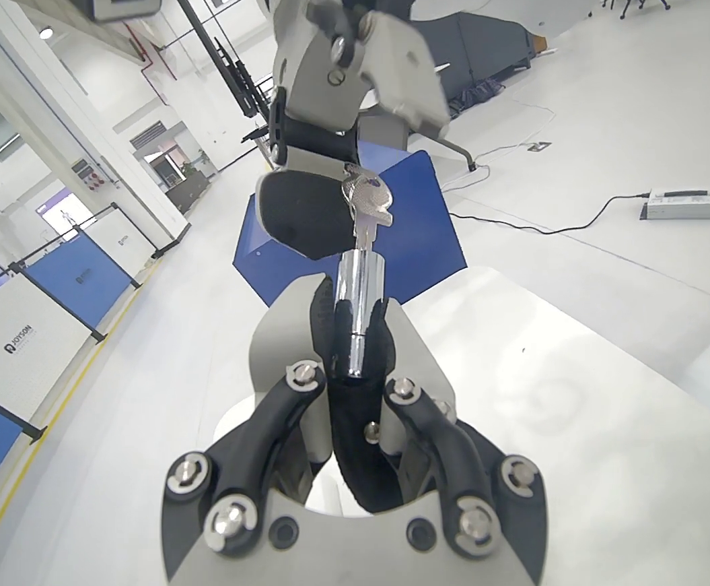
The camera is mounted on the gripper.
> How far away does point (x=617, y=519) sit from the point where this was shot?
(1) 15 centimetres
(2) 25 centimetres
(2) 25 centimetres
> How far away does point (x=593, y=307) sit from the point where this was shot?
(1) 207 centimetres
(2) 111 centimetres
(2) 111 centimetres
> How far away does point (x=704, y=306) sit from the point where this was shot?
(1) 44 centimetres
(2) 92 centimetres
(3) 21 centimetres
(2) 92 centimetres
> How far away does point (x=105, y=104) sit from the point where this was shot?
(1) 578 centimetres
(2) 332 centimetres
(1) 578 centimetres
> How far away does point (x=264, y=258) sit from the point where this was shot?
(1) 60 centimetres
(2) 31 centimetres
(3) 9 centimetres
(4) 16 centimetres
(1) 60 centimetres
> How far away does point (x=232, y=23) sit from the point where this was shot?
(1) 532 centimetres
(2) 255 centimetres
(1) 532 centimetres
